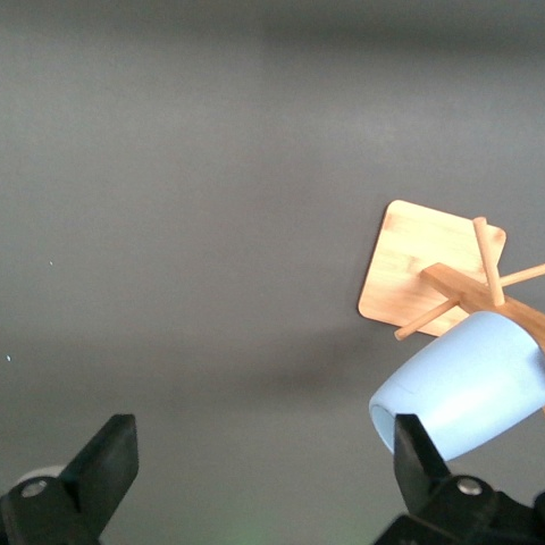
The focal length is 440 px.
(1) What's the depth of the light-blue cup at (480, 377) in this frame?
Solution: Approximately 28.8 cm.
